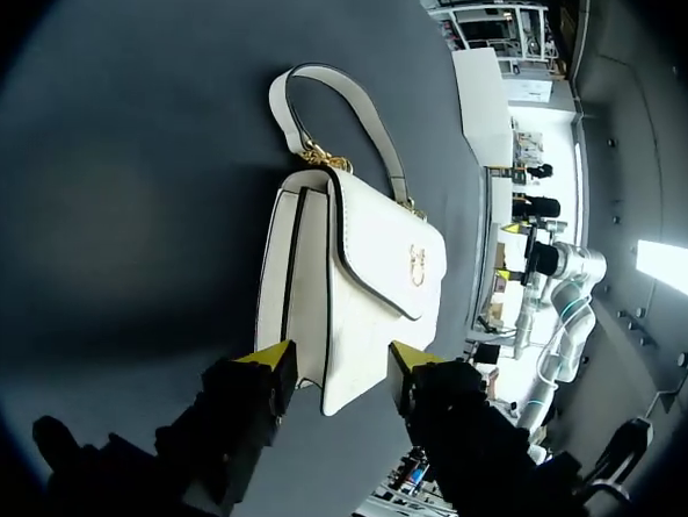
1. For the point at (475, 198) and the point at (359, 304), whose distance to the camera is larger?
the point at (475, 198)
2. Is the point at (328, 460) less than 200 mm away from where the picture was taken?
no
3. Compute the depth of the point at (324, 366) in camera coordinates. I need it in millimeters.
approx. 115 mm
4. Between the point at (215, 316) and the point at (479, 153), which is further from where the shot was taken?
the point at (479, 153)
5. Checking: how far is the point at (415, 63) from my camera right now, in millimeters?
approx. 307 mm
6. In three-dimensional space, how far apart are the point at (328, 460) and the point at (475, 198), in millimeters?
approx. 873 mm
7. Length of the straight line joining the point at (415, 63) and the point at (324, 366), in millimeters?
approx. 450 mm
